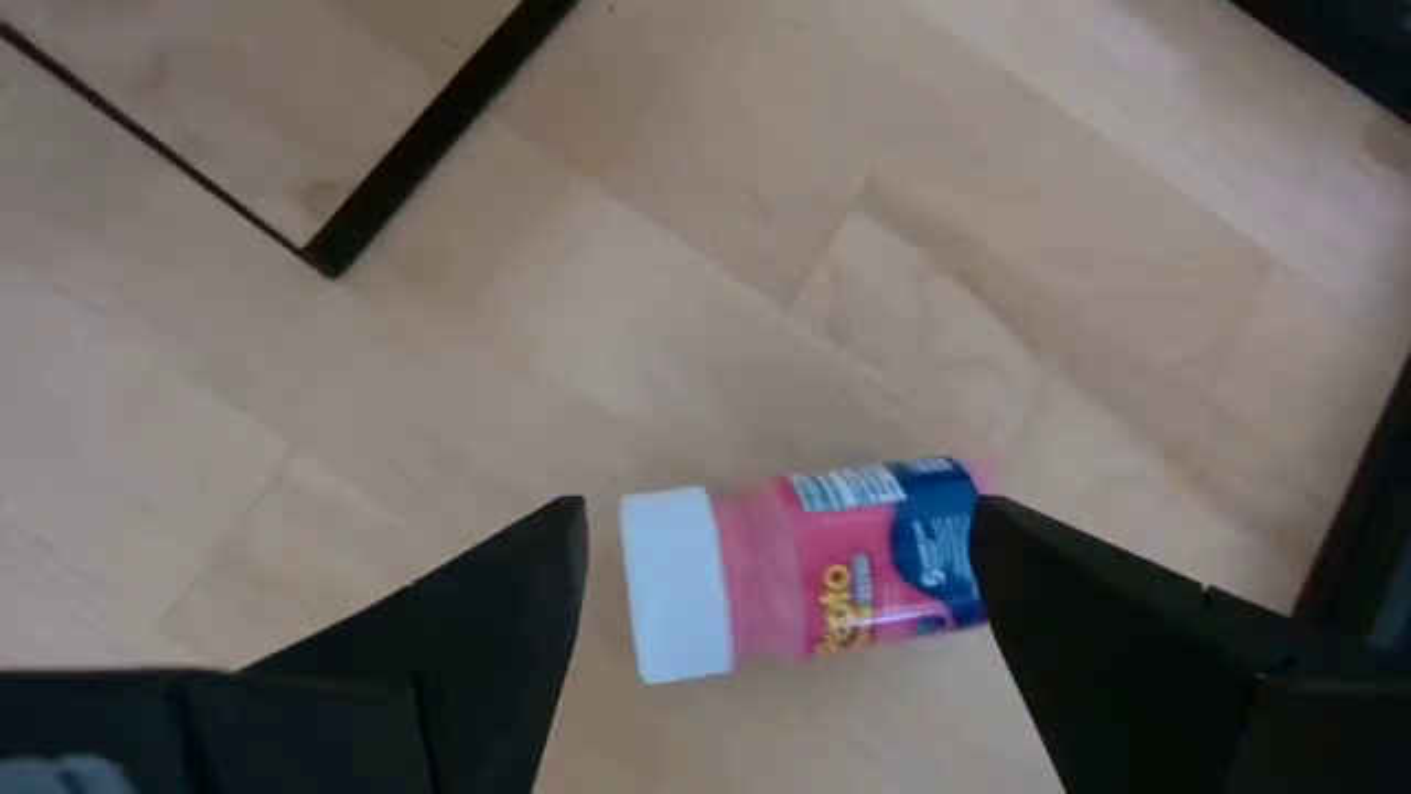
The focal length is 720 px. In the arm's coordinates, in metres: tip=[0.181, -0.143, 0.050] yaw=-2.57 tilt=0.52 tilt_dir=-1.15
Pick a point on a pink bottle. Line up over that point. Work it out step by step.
Pink bottle: at (805, 567)
Spot straight below the gripper: (749, 519)
Gap right in the image ≈ 0.011 m
Gap up in the image ≈ -0.009 m
Image right, in the arm's axes = (cos(yaw), sin(yaw)) = (cos(-2.57), sin(-2.57)) = (-0.841, -0.541)
Image up, in the arm's axes = (-sin(yaw), cos(yaw)) = (0.541, -0.841)
Move = gap right × image right + gap up × image up = 0.011 × (-0.841, -0.541) + (-0.009) × (0.541, -0.841) = (-0.014, 0.002) m
Goal = tip + move = (0.181, -0.143) + (-0.014, 0.002) = (0.167, -0.141) m
Distance to move = √((-0.014)² + 0.002²) = 0.014 m
Already lined up (within 0.02 m)? 0.014 < 0.02, so yes
